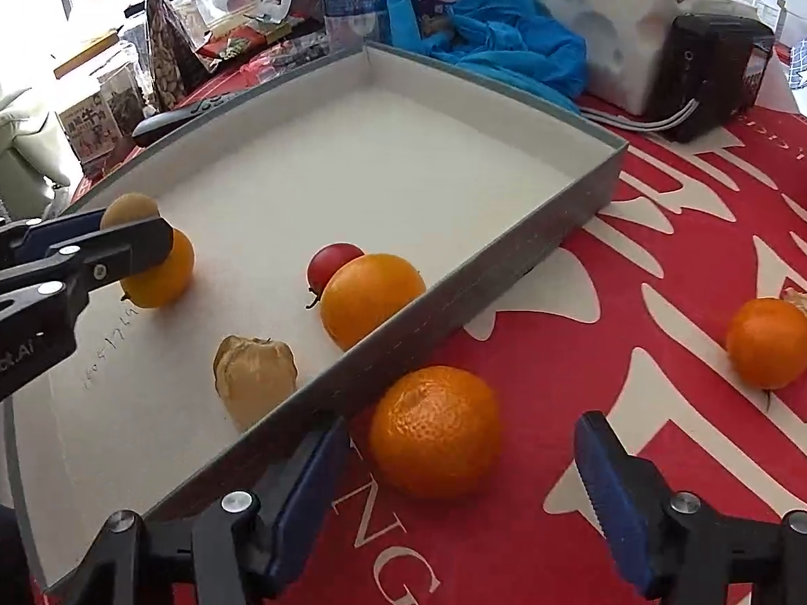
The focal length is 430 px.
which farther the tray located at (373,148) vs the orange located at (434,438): The tray
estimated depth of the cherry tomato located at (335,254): 153 millimeters
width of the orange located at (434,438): 34 millimeters
